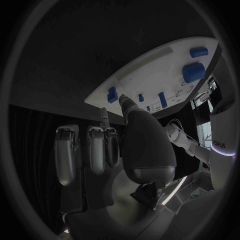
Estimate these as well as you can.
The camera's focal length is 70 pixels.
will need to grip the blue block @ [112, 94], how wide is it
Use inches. 0.9 inches
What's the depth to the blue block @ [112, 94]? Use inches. 5.5 inches
